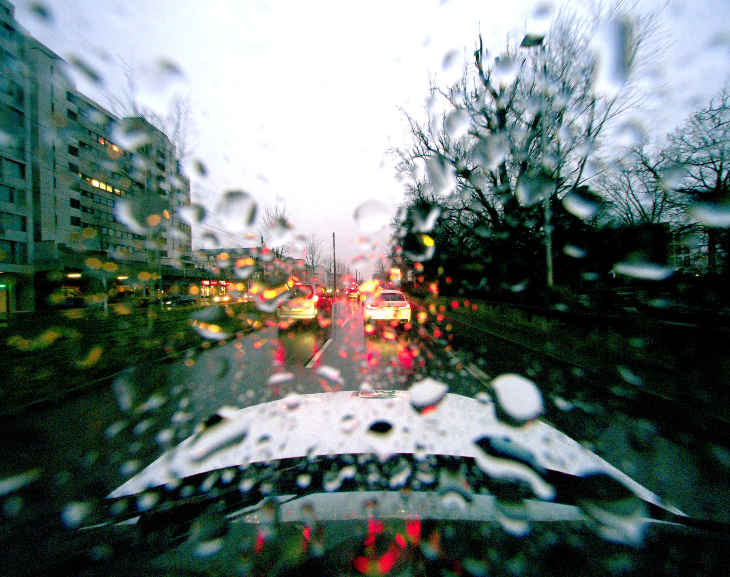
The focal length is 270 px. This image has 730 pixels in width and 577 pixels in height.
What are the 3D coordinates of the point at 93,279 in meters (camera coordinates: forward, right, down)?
(37.65, -38.21, -1.00)

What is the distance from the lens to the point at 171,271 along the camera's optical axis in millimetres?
49092

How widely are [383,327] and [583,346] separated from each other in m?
5.68

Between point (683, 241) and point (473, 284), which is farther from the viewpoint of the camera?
point (473, 284)

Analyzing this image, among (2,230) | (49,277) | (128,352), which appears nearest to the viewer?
(128,352)

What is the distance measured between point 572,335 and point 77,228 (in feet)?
211

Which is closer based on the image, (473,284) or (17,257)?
(473,284)

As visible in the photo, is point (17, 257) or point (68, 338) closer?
point (68, 338)

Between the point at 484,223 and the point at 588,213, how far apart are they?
22.3ft

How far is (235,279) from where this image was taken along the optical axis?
242ft

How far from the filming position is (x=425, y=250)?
1277 inches

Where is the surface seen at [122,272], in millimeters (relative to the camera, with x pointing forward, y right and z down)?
(39767, -36055, -2130)

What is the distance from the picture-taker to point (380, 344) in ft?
32.2

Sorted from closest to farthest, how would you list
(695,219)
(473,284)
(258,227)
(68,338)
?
(695,219) → (68,338) → (258,227) → (473,284)

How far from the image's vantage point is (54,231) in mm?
40430

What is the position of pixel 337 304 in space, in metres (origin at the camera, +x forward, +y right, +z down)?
(10.73, -1.28, 0.68)

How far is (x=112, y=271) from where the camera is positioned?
38091mm

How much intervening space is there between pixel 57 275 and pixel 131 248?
2031 cm

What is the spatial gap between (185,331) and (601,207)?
18.2 m

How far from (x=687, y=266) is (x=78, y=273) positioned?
187 feet

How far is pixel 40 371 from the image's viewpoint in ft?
15.6

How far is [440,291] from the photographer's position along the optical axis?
80.5 feet

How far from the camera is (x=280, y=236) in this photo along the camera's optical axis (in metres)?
17.3
